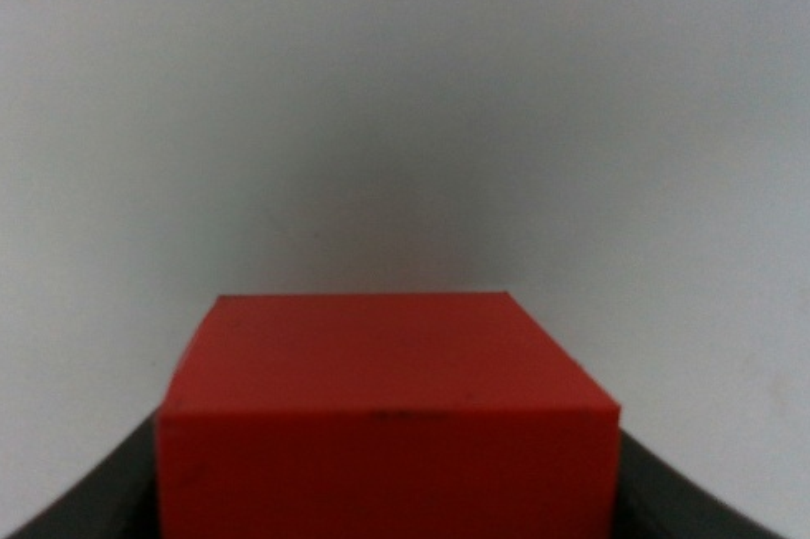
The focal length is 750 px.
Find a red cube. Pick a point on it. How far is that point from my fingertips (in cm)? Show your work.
Where the fingertips would meet: pixel (375, 479), depth ≈ 11.9 cm
Red cube: pixel (389, 448), depth ≈ 8.2 cm
Forward = object depth - fingertip depth = 8.2 - 11.9 = -3.7 cm
Right of the fingertips ≈ -0.1 cm
Down from the fingertips ≈ -1.3 cm
Straight-line distance = √(forward² + right² + down²) = √((-3.7)² + (-0.1)² + (-1.3)²) = 3.9 cm
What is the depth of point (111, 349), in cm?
14.0
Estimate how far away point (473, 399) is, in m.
0.085
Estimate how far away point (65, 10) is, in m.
0.131
